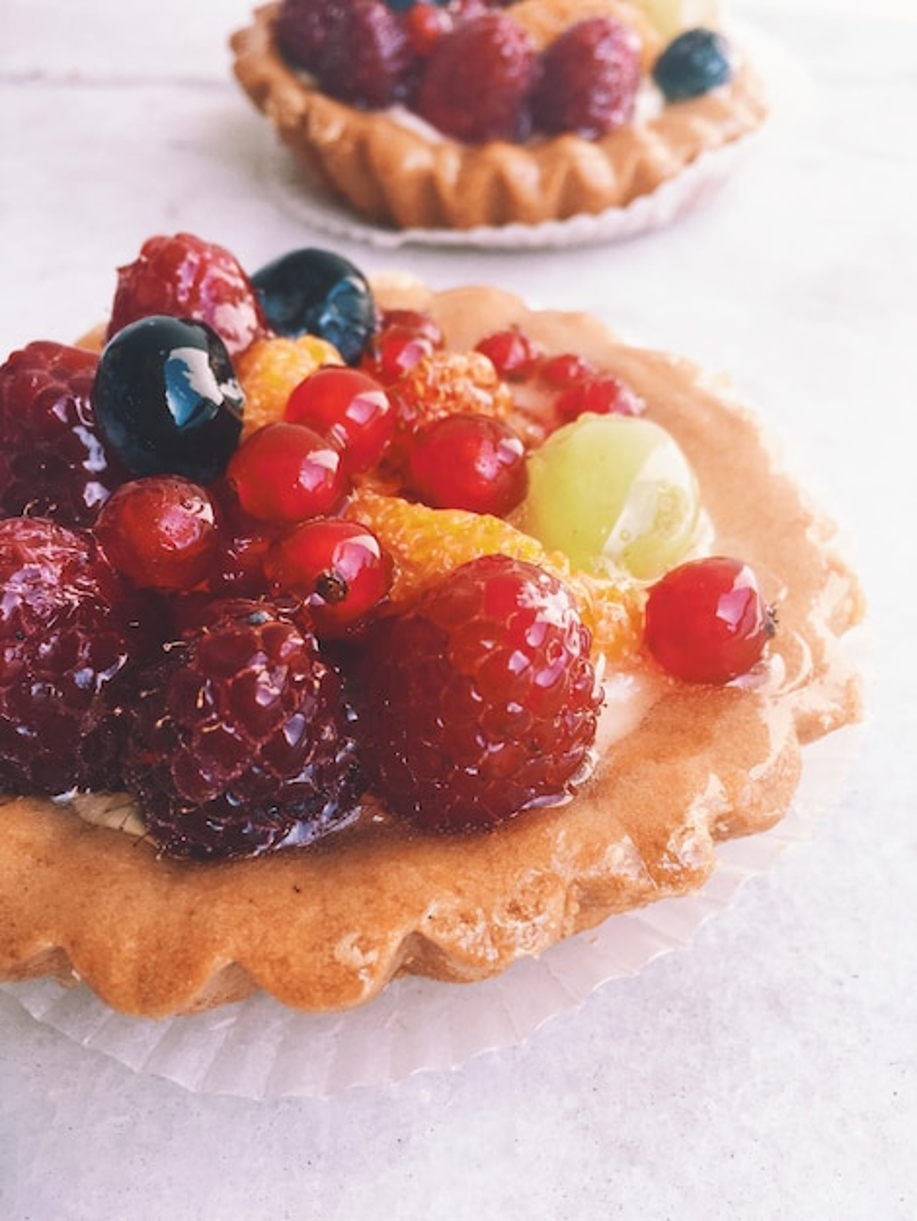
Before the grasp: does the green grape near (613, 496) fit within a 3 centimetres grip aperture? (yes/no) Yes.
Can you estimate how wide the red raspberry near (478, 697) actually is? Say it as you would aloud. Two centimetres.
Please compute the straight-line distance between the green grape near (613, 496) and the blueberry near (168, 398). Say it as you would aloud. Four centimetres.
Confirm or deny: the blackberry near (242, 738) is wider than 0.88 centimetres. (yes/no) Yes.
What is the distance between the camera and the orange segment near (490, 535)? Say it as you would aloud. Seventeen centimetres.
